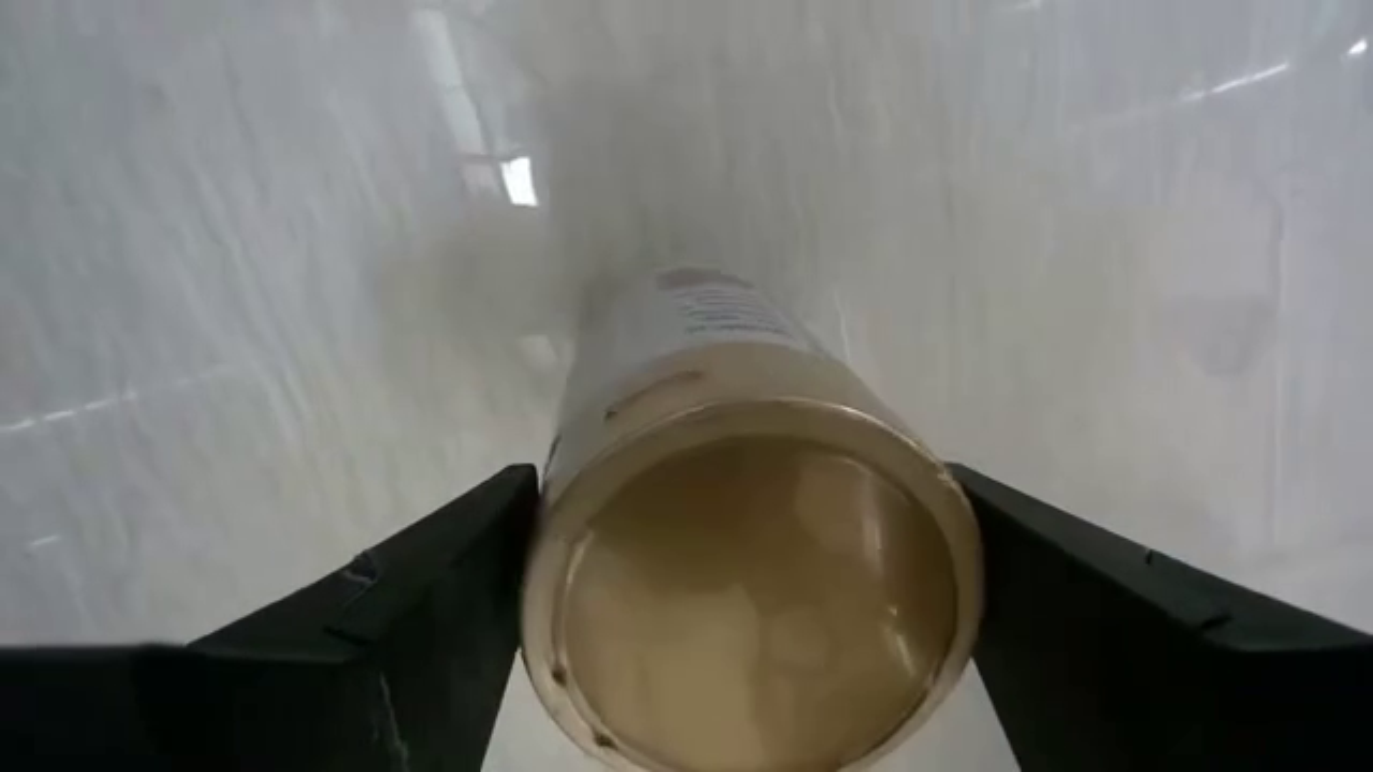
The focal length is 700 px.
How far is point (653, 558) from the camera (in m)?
0.084
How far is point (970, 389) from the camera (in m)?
0.202
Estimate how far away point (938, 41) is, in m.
0.173
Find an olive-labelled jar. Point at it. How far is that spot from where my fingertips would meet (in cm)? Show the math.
Where the fingertips would meet: pixel (751, 503), depth: about 10.9 cm
Olive-labelled jar: pixel (756, 575), depth: about 8.5 cm
Forward = object depth - fingertip depth = 8.5 - 10.9 = -2.4 cm
Right of the fingertips: about -0.2 cm
Down from the fingertips: about 0.5 cm
Straight-line distance = sqrt(forward^2 + right^2 + down^2) = sqrt((-2.4)^2 + (-0.2)^2 + 0.5^2) = 2.5 cm
